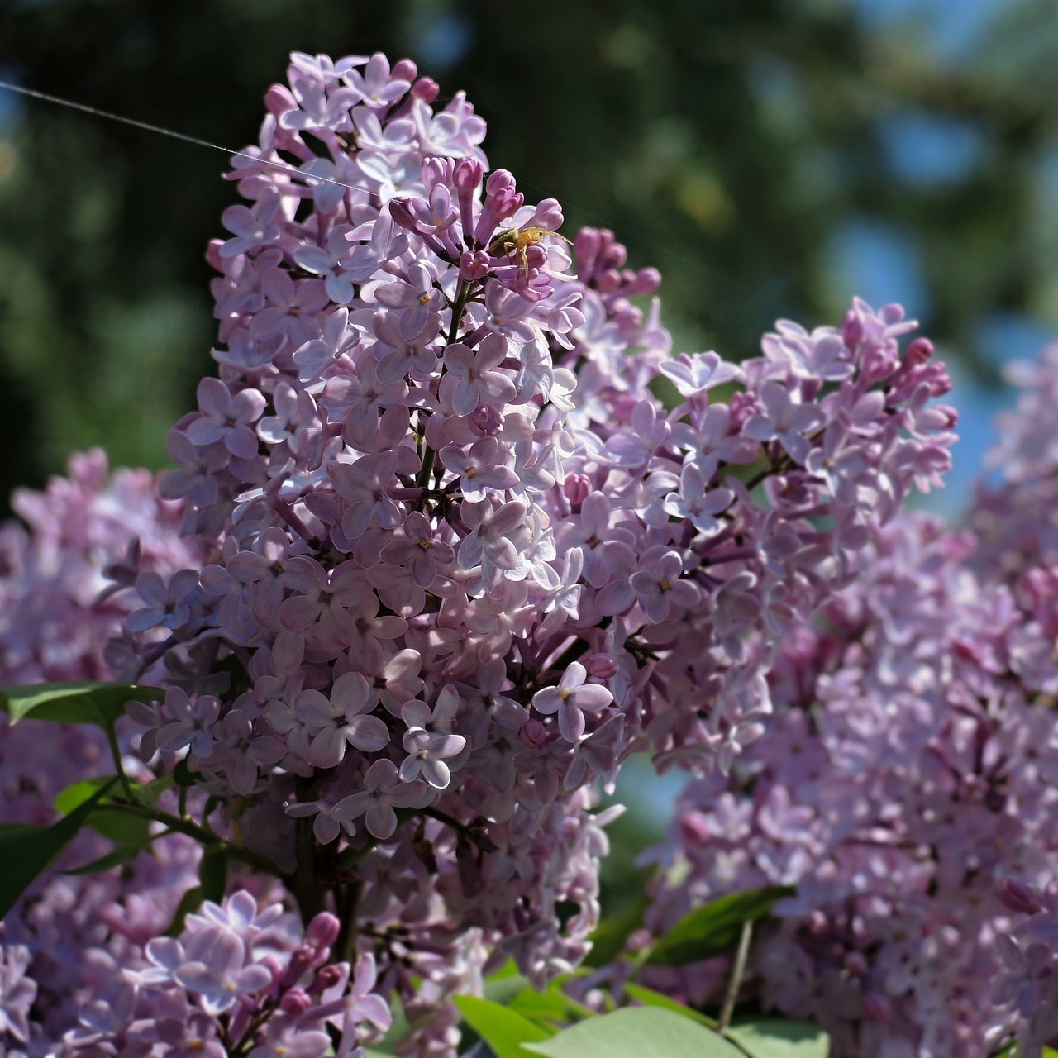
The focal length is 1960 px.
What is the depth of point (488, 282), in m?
0.317
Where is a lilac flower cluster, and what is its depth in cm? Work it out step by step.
Position in the image: (487, 528)
Edge pixels: (435, 1017), (464, 98)
Apparent span = sqrt((464 - 435)^2 + (1017 - 98)^2) = 919 px
True span: about 15.7 cm
Depth = focal length * true span / apparent span = 1960 * 15.7 / 919 = 33.5 cm
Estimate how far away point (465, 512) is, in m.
0.313
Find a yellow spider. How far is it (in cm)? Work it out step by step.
Position in the image: (521, 242)
Edge pixels: (489, 249), (563, 235)
Apparent span = sqrt((563 - 489)^2 + (249 - 235)^2) = 75 px
True span: about 1.2 cm
Depth = focal length * true span / apparent span = 1960 * 1.2 / 75 = 31.4 cm
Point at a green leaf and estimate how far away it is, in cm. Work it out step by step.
Position in the image: (714, 926)
Edge pixels: (648, 963), (788, 886)
Apparent span = sqrt((788 - 648)^2 + (963 - 886)^2) = 160 px
True span: about 3.5 cm
Depth = focal length * true span / apparent span = 1960 * 3.5 / 160 = 42.9 cm
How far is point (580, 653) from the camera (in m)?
0.341
